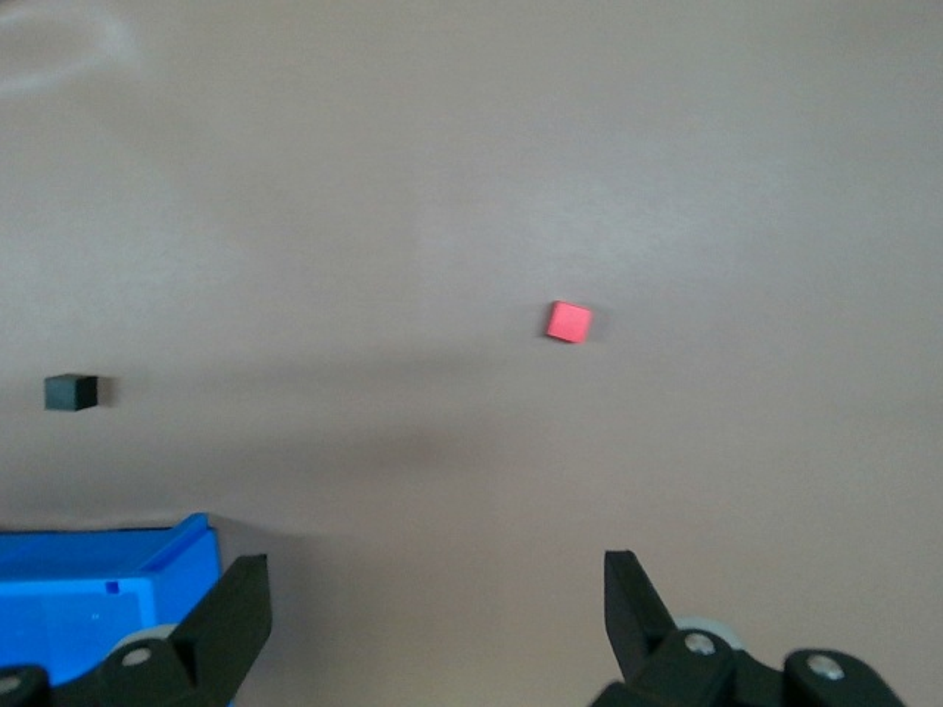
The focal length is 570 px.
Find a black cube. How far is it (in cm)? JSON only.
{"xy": [69, 391], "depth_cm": 60.5}
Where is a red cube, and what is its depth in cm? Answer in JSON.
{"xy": [569, 321], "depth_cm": 57.1}
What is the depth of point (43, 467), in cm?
66.1
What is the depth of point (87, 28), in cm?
58.7
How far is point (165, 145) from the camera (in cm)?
59.8
